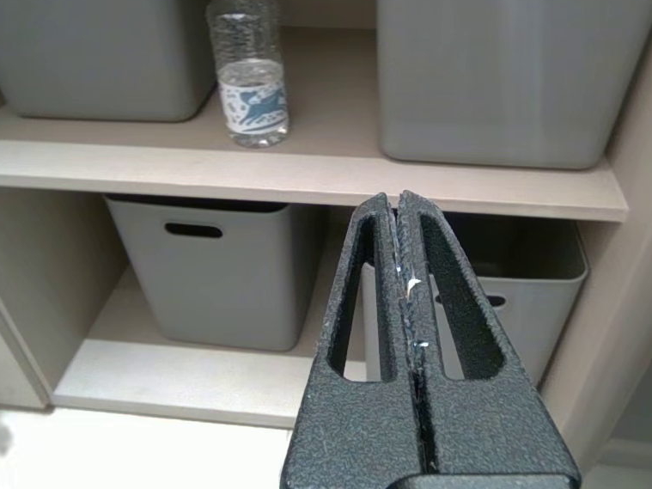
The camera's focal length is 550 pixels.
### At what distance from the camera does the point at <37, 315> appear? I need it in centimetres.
78.9cm

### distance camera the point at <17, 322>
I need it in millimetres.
743mm

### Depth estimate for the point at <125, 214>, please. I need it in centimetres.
72.3cm

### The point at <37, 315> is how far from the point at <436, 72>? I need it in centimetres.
64.6cm

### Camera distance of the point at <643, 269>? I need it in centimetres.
49.6cm

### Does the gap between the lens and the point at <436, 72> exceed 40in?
no

